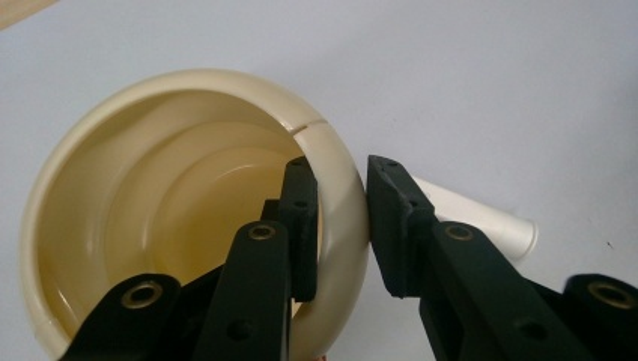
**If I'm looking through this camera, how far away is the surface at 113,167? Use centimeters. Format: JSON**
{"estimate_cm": 14.0}

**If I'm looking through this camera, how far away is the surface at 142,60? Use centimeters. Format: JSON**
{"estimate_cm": 23.1}

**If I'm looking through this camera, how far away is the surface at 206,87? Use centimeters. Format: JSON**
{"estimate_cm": 11.2}

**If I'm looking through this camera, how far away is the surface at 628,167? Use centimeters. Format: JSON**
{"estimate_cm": 22.8}

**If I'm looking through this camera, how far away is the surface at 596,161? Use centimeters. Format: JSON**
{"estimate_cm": 22.8}

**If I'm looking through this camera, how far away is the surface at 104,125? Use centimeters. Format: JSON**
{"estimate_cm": 12.4}

